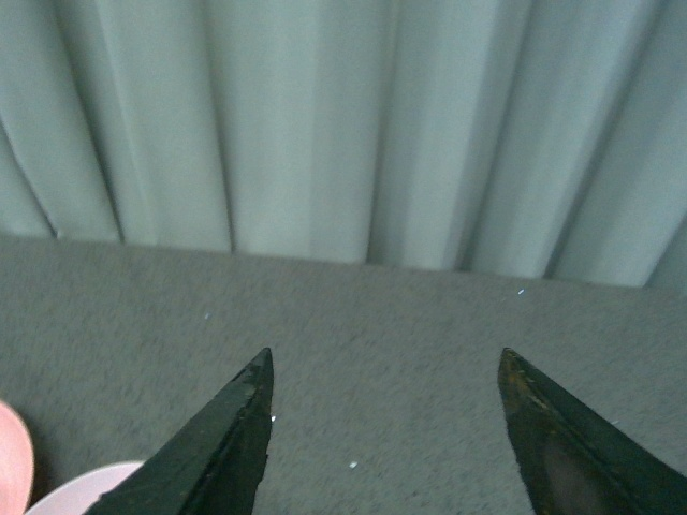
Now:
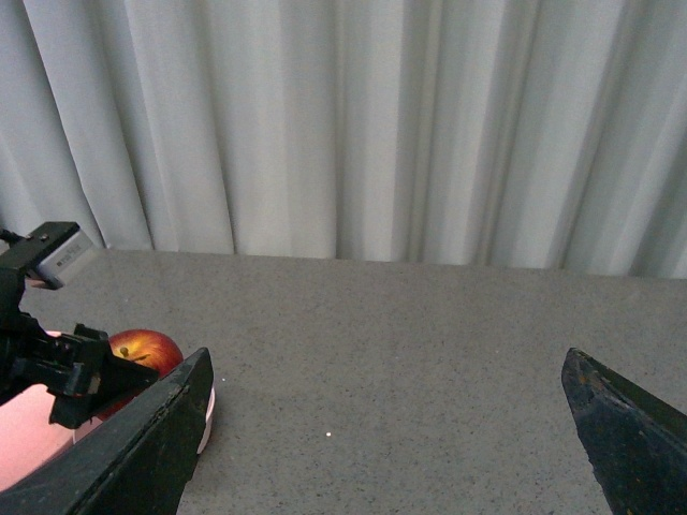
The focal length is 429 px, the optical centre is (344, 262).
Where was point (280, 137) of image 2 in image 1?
[305, 99]
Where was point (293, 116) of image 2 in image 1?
[327, 67]
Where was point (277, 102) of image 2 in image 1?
[304, 45]
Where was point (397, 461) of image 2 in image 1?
out of view
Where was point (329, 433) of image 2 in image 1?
out of view
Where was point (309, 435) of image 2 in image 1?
out of view
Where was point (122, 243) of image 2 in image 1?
[79, 231]
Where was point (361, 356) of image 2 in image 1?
[424, 434]
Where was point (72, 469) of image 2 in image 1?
on the gripper
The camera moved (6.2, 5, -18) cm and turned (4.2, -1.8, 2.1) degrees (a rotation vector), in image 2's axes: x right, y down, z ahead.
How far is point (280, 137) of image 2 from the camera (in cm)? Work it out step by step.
Match in image 1: (305, 99)
Lens distortion: small
Corrected for the turn = (305, 99) rotated by (-4.2, 1.8, -2.1) degrees = (314, 136)
Shift in x = 314 - 280 = 34 px
Pixels from centre = 314 - 344 = -30 px
Depth = (focal length · move right - pixels from centre · move ahead) / shift = (429 · 6.2 - (-30) · (-18)) / 34 = (2659.8 - 540) / 34 = 2119.8 / 34 = 62.3 cm
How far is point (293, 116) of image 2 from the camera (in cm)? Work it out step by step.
Match in image 1: (327, 67)
Lens distortion: small
Corrected for the turn = (327, 67) rotated by (-4.2, 1.8, -2.1) degrees = (334, 104)
Shift in x = 334 - 293 = 41 px
Pixels from centre = 334 - 344 = -10 px
Depth = (focal length · move right - pixels from centre · move ahead) / shift = (429 · 6.2 - (-10) · (-18)) / 41 = (2659.8 - 180) / 41 = 2479.8 / 41 = 60.5 cm
